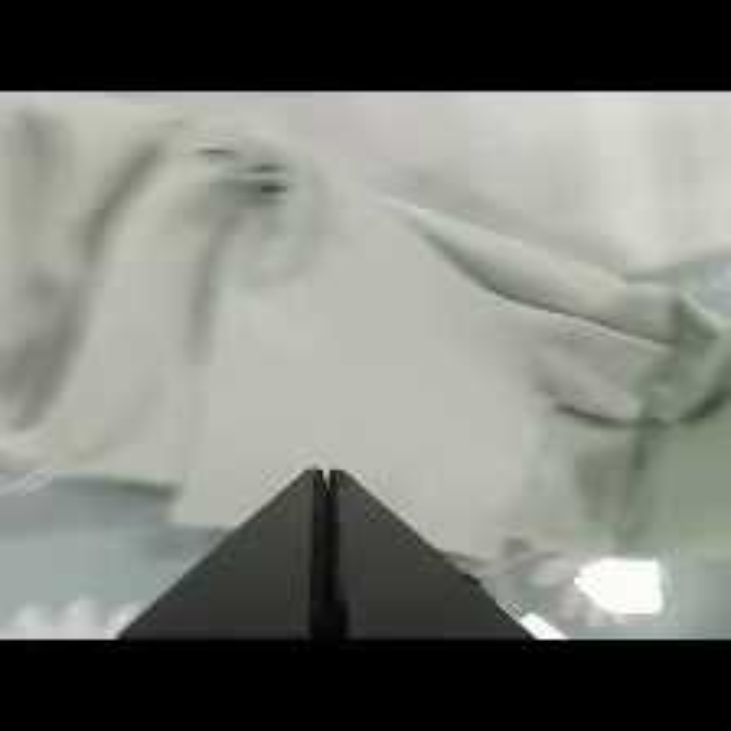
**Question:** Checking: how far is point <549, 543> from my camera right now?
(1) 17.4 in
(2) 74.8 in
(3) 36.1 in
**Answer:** 1

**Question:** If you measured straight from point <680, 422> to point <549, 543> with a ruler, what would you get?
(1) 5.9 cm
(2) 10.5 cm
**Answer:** 2

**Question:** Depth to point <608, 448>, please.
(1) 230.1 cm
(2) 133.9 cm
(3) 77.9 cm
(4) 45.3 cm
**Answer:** 4

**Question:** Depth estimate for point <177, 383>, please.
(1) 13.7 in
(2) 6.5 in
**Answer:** 1

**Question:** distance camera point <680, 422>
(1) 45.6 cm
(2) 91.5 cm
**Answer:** 1

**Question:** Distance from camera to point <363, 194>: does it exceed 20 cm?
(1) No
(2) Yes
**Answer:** 2

